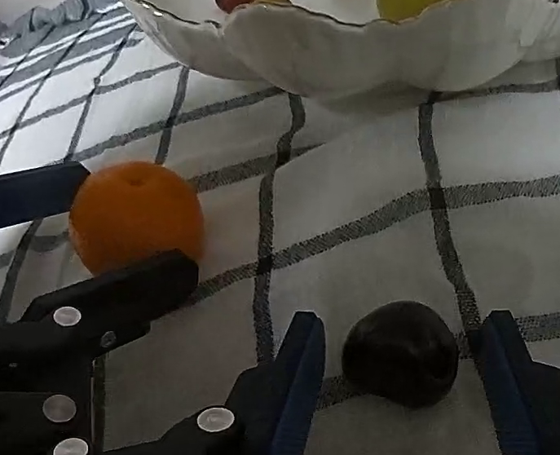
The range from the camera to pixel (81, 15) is 364 mm.
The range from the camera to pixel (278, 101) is 220 mm.
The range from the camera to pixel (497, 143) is 170 mm.
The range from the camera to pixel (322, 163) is 187 mm.
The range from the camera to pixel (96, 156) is 236 mm.
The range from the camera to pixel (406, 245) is 156 mm.
